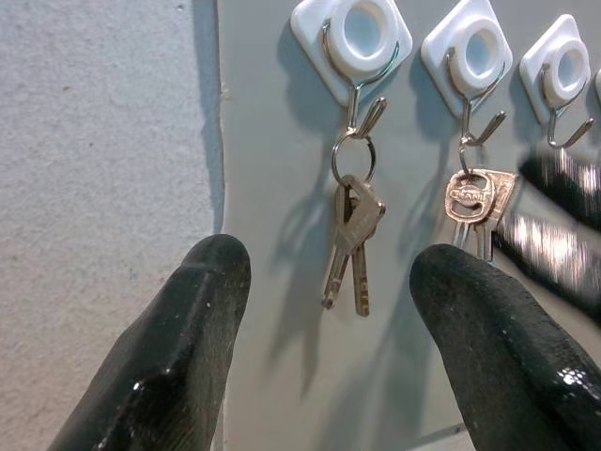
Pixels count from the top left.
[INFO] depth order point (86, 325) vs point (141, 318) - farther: point (86, 325)
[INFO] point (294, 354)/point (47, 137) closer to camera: point (47, 137)
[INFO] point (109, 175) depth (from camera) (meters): 0.13
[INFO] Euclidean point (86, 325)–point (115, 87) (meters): 0.08
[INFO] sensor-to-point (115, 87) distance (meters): 0.13
